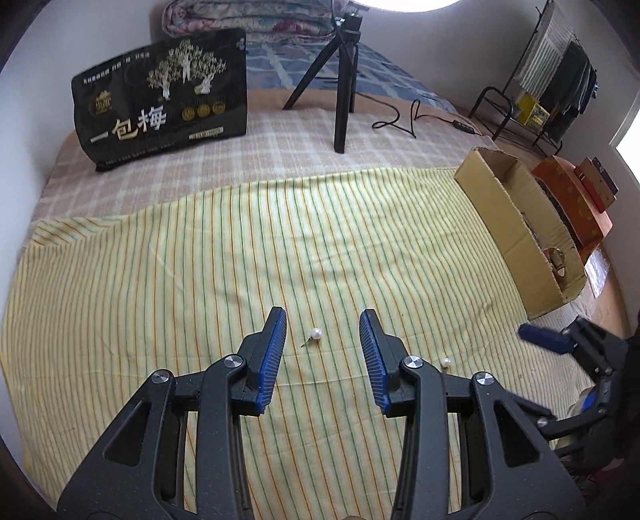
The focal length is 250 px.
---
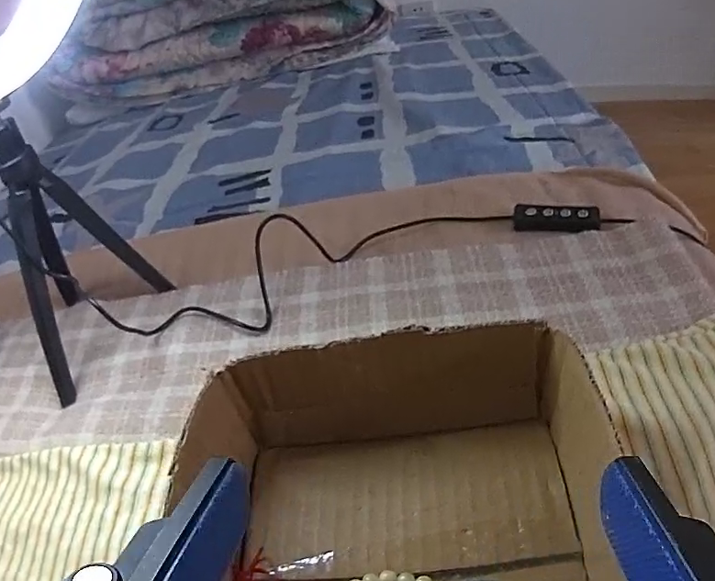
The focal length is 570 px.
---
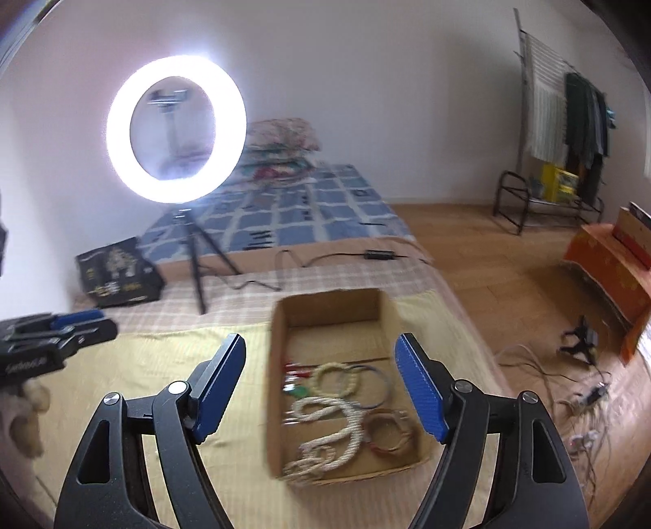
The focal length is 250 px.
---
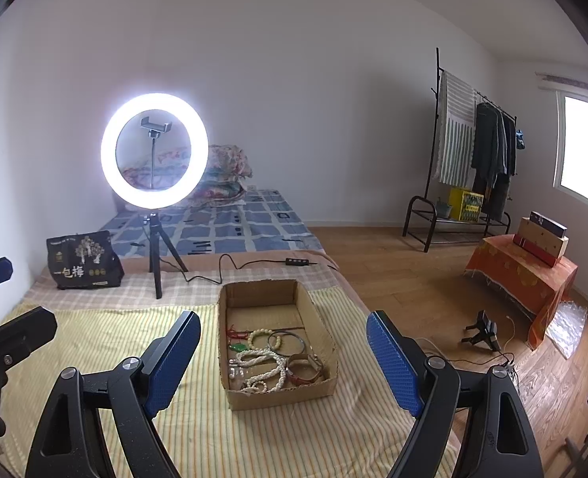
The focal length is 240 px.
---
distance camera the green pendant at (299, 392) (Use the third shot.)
30.0 centimetres
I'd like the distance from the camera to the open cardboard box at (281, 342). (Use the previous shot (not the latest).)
35.5 centimetres
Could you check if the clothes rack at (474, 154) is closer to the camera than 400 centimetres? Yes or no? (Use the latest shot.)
Yes
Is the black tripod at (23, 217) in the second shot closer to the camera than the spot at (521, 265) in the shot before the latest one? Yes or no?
Yes
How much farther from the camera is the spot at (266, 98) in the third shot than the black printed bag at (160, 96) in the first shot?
103.5 centimetres
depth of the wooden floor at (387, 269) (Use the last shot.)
140.7 centimetres
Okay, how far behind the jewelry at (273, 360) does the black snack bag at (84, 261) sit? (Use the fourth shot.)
8.7 centimetres
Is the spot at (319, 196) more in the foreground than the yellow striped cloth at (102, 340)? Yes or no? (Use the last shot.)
No
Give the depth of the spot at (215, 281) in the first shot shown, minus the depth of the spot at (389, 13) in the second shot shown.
-77.0 centimetres
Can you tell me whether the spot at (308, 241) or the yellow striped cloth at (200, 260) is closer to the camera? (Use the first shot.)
The yellow striped cloth at (200, 260)
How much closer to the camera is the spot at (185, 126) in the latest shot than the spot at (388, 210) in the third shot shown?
40.8 centimetres
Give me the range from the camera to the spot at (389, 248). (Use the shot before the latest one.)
59.0 centimetres
